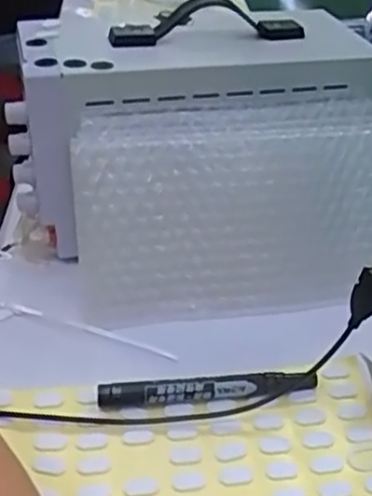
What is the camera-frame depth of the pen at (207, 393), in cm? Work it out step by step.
Edges: (97, 397), (317, 382)
Physical size across the line of sight ≈ 13.1 cm
Apparent size = √((317 − 97)² + (397 − 382)²) = 221 px
Focal length ≈ 700 px
Distance = focal length × physical size ÷ apparent size = 700 × 13.1 ÷ 221 = 41.5 cm
